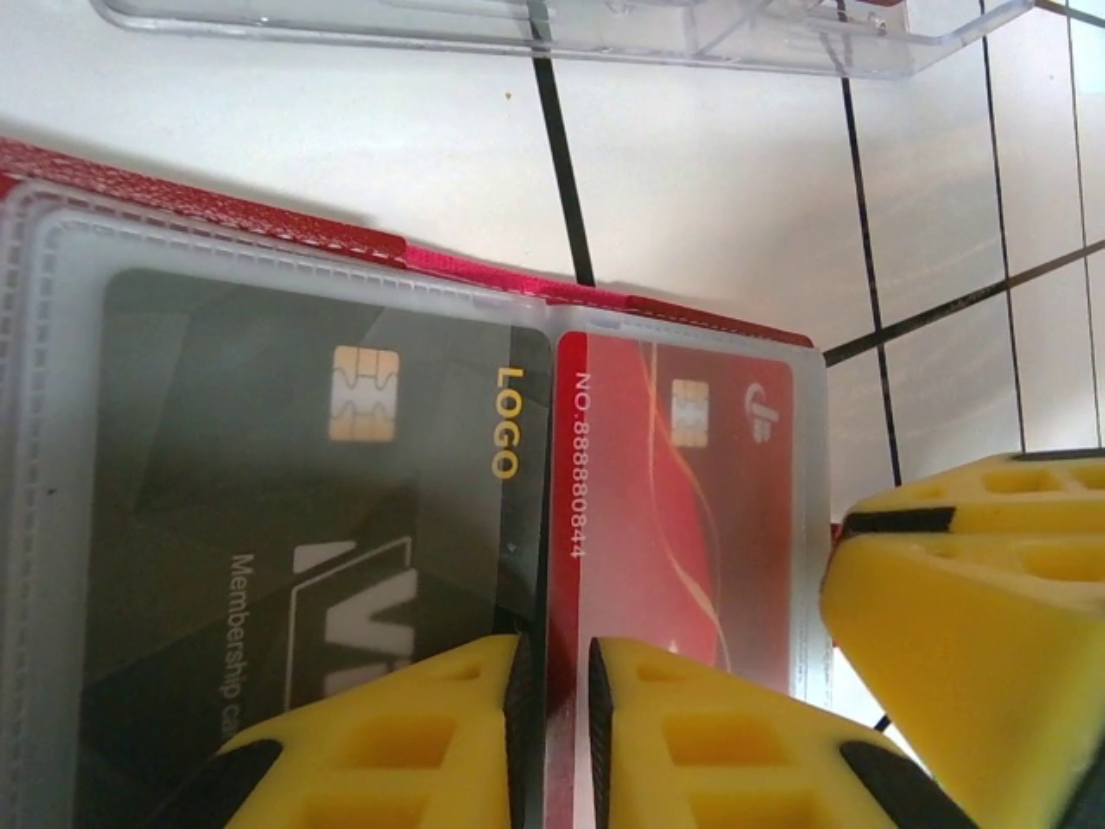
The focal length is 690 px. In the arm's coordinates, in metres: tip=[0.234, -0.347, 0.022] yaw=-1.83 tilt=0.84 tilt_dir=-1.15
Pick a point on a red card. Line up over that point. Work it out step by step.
Red card: pixel (674, 536)
Spot straight below the gripper: (553, 665)
Offset right in the image ≈ 0.023 m
Offset up in the image ≈ 0.015 m
Image right, in the arm's axes = (cos(yaw), sin(yaw)) = (cos(-1.83), sin(-1.83)) = (-0.256, -0.967)
Image up, in the arm's axes = (-sin(yaw), cos(yaw)) = (0.967, -0.256)
Move = offset right × image right + offset up × image up = 0.023 × (-0.256, -0.967) + 0.015 × (0.967, -0.256) = (0.009, -0.026) m
New position = tip + move = (0.234, -0.347) + (0.009, -0.026) = (0.243, -0.373) m
Distance to move = √(0.009² + (-0.026)²) = 0.028 m
Already lined up (within 0.02 m)? 0.028 ≥ 0.02, so no
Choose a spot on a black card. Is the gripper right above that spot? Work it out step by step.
Black card: pixel (258, 518)
Spot straight below the gripper: (553, 665)
Offset right in the image ≈ -0.038 m
Offset up in the image ≈ 0.023 m
Image right, in the arm's axes = (cos(yaw), sin(yaw)) = (cos(-1.83), sin(-1.83)) = (-0.256, -0.967)
Image up, in the arm's axes = (-sin(yaw), cos(yaw)) = (0.967, -0.256)
Move = offset right × image right + offset up × image up = -0.038 × (-0.256, -0.967) + 0.023 × (0.967, -0.256) = (0.032, 0.031) m
New position = tip + move = (0.234, -0.347) + (0.032, 0.031) = (0.266, -0.316) m
Distance to move = √(0.032² + 0.031²) = 0.045 m
Lined up (within 0.02 m)? 0.045 ≥ 0.02, so no
